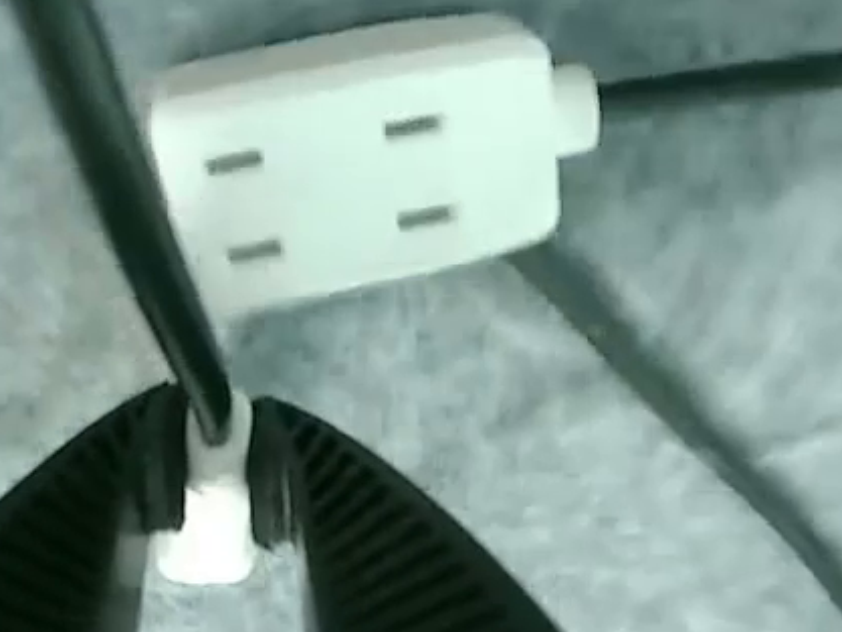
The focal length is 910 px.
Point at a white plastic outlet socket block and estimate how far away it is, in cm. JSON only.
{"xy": [382, 152], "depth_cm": 11.0}
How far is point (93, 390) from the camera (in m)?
0.14
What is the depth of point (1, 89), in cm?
12.1
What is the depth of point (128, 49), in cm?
12.0
